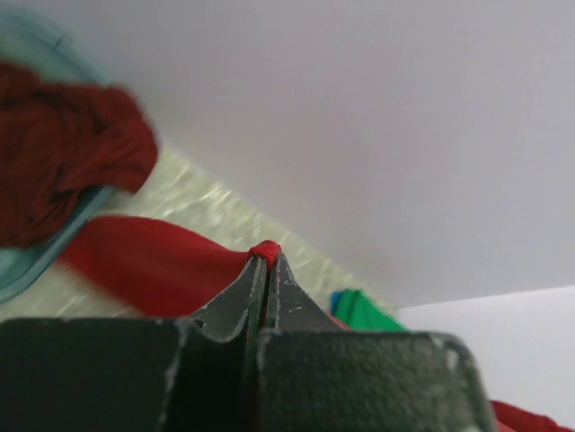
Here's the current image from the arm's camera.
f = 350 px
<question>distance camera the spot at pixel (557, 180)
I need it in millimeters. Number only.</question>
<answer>561</answer>
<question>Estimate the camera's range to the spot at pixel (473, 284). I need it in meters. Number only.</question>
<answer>0.896</answer>
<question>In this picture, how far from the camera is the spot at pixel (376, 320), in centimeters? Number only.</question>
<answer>82.4</answer>
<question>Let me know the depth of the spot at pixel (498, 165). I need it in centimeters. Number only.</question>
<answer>55.8</answer>
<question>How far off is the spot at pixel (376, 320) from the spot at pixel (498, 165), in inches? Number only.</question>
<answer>17.3</answer>
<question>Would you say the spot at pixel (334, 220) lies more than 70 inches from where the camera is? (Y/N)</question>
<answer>N</answer>
